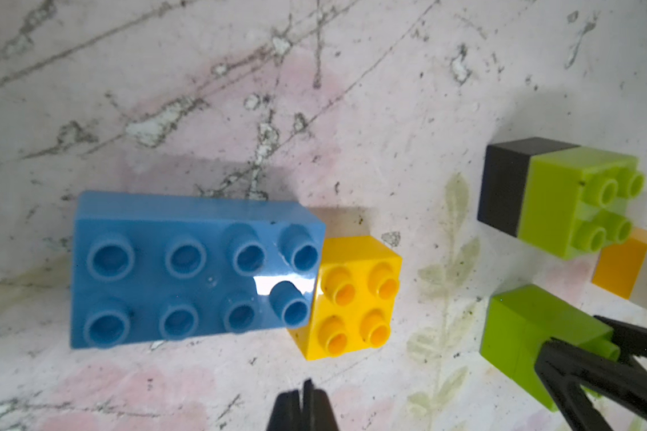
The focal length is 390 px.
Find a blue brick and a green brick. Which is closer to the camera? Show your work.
Blue brick: at (184, 266), depth ≈ 9.3 cm
Green brick: at (531, 316), depth ≈ 17.1 cm
Compare the depths: 9.3 < 17.1
Answer: blue brick
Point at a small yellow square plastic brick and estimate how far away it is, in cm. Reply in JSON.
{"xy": [348, 326], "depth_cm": 12.3}
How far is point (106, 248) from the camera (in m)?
0.09
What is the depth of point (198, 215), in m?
0.10
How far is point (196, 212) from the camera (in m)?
0.10
